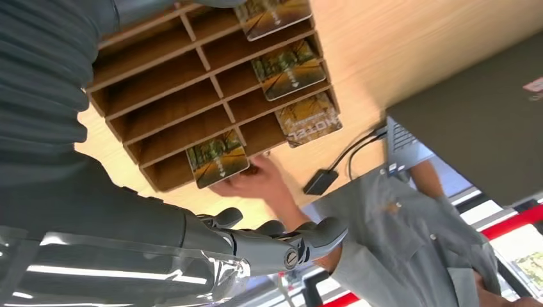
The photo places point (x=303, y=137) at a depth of 24.2 centimetres.
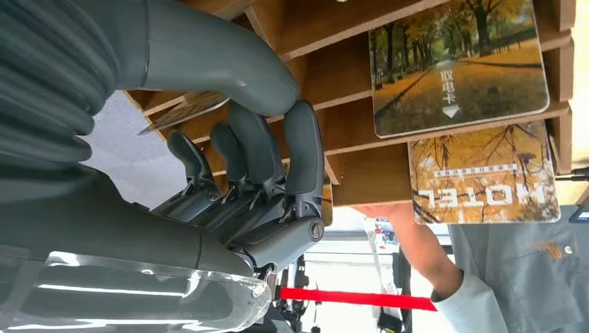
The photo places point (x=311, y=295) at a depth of 140.4 centimetres.
